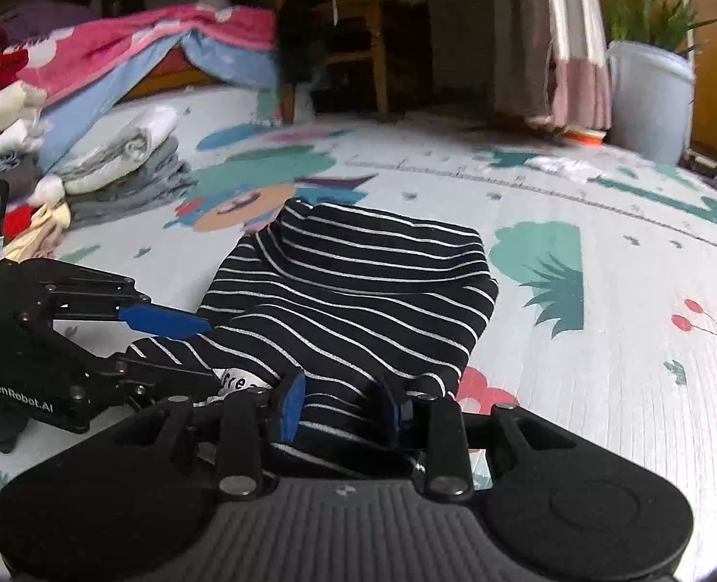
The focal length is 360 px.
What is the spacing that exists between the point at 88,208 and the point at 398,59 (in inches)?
42.40

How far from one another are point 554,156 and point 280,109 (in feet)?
3.053

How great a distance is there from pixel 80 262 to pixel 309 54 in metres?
0.980

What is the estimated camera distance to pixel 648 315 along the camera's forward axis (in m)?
0.227

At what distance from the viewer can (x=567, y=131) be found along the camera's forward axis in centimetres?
82.0

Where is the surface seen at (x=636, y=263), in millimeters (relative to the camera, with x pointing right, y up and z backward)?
(295, 31, -293)

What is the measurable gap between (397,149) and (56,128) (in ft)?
2.480

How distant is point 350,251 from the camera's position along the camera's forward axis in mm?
204

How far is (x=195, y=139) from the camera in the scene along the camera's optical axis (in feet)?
2.885

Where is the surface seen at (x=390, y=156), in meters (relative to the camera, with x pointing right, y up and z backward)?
(0.060, 0.245, -0.623)

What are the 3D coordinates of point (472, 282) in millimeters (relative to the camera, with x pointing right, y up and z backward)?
(58, 4, -178)

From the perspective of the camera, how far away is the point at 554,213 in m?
0.393

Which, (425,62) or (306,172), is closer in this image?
(306,172)

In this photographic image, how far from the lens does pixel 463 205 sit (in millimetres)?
414

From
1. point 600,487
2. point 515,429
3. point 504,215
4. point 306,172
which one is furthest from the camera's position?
point 306,172

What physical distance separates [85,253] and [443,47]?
4.446 feet

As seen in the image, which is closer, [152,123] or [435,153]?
[152,123]

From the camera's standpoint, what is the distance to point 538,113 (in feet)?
1.755

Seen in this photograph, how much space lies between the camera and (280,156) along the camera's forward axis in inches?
27.59

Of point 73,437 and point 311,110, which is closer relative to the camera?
point 73,437

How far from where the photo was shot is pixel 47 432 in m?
0.149

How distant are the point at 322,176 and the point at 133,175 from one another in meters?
0.298

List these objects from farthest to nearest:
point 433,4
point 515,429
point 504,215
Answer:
point 433,4
point 504,215
point 515,429
